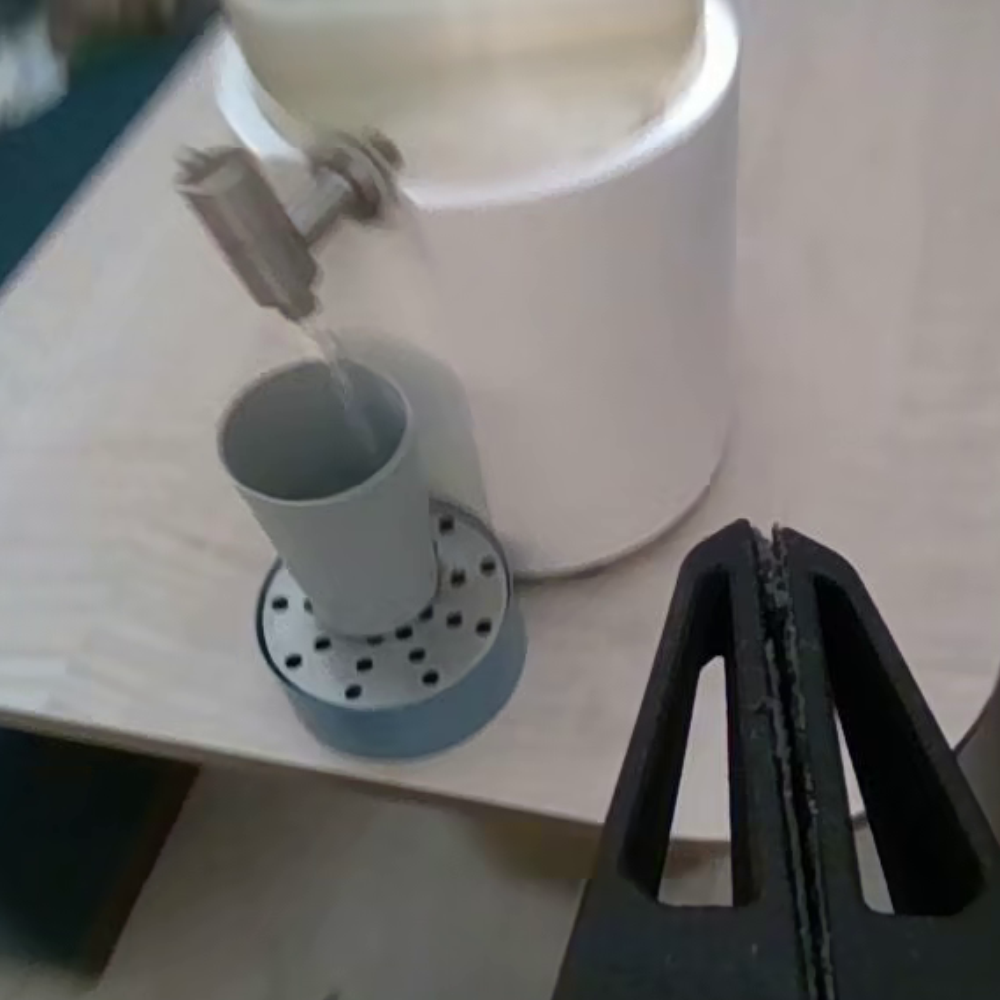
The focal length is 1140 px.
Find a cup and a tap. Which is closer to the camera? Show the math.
Cup: pixel (322, 433), depth: about 47.5 cm
Tap: pixel (268, 231), depth: about 37.8 cm
Compare the depths: 37.8 < 47.5
Answer: tap
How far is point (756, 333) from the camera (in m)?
0.681
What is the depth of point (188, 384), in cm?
70.3
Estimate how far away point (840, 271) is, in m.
0.713
